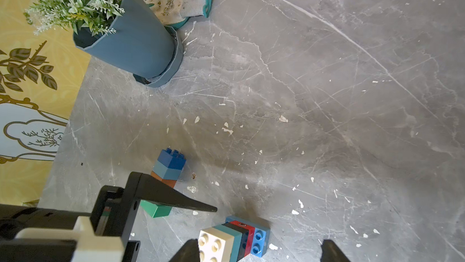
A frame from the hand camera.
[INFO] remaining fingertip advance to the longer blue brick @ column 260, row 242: 0.107 m
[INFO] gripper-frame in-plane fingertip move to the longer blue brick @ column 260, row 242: right: 0.005 m and down: 0.135 m
